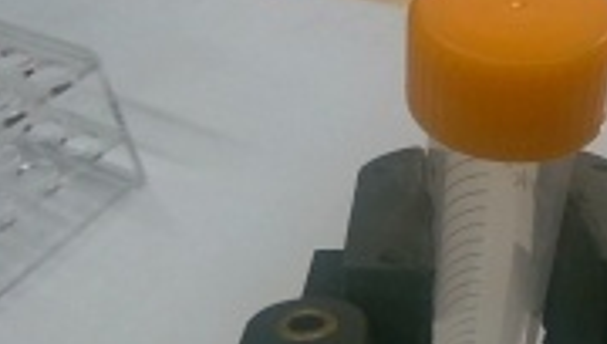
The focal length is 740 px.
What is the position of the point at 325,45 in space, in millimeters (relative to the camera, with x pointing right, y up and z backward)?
(15, 77, -458)

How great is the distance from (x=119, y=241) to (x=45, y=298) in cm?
4.0

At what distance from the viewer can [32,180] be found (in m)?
0.33

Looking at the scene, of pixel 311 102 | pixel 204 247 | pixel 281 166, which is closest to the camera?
pixel 204 247

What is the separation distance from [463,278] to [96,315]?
0.26 metres

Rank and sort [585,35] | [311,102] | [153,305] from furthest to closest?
[311,102]
[153,305]
[585,35]

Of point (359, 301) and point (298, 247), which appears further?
point (298, 247)

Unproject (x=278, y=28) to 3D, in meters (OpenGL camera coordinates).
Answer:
(-0.014, 0.090, -0.481)

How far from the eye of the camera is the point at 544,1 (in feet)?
0.20

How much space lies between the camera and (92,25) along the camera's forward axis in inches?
20.26

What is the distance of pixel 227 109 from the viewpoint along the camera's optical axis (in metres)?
0.42

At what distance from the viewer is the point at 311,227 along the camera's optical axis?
33.7cm

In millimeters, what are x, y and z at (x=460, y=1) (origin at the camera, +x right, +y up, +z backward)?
(14, 15, -63)

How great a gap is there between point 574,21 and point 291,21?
0.43 m

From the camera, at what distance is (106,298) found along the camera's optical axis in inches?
12.73

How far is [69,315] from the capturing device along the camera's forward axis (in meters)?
0.32

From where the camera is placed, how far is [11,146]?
0.32 meters

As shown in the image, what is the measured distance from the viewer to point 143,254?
34.1 centimetres

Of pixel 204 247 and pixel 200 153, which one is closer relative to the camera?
pixel 204 247

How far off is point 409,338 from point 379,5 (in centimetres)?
43.4

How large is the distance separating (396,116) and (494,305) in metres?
0.32

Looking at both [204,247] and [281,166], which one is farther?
[281,166]

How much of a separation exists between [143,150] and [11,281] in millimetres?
95
